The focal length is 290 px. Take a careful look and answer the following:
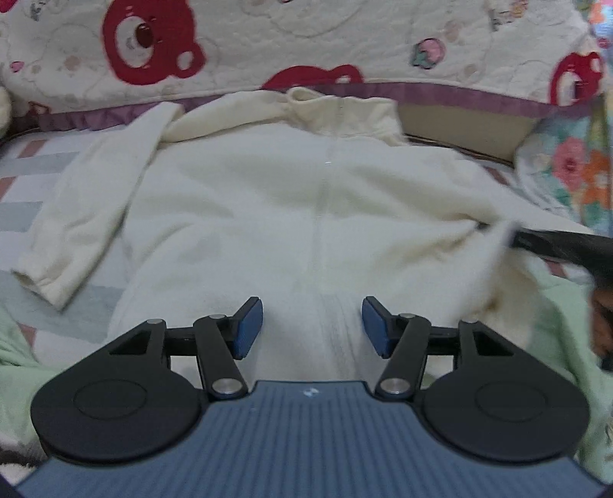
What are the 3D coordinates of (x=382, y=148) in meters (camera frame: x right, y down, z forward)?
(0.117, -0.149, 0.435)

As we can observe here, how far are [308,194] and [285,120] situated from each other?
0.194 metres

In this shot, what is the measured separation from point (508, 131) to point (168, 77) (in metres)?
0.788

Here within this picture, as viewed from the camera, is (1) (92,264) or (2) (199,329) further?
(1) (92,264)

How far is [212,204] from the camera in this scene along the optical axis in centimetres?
32.0

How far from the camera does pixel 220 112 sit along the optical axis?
39.0 centimetres

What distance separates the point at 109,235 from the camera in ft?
0.920

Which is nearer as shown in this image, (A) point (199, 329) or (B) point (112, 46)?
(A) point (199, 329)

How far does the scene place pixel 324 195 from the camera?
34.7cm

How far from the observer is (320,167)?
352 millimetres

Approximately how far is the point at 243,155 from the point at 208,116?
100mm

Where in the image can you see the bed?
(58,161)

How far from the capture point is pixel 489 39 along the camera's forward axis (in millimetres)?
391

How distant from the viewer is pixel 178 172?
339mm

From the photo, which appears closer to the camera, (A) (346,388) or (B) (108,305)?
(A) (346,388)

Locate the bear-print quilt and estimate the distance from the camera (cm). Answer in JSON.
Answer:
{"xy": [238, 50], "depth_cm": 41.5}

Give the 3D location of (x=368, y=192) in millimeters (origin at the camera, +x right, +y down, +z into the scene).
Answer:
(75, -62, 356)

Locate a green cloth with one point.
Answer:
(556, 326)

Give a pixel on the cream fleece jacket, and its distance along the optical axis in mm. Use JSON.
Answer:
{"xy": [291, 199], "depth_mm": 344}

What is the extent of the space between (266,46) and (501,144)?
0.617 meters

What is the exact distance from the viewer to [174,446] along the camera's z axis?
0.038 m
